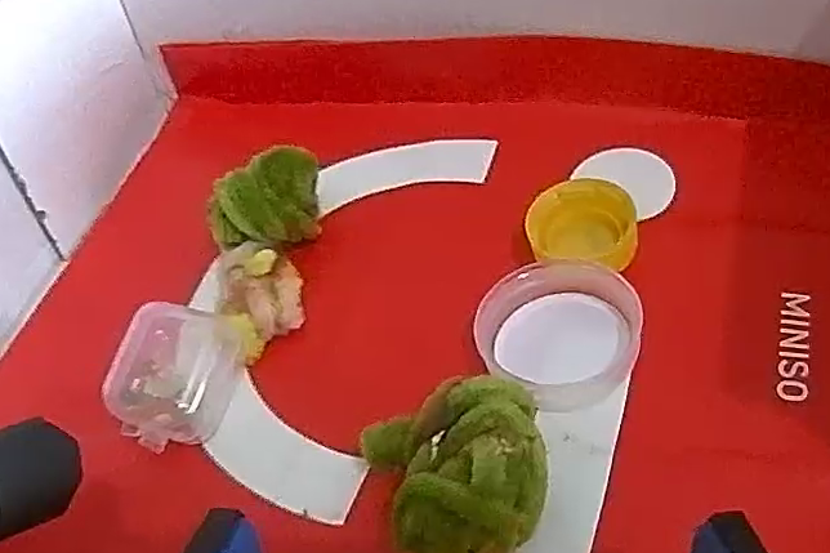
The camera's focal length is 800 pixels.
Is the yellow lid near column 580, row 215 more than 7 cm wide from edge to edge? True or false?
false
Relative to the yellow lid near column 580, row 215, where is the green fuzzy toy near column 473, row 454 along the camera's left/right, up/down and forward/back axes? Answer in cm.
left: 2.9 cm, then down: 5.4 cm, then back: 6.6 cm
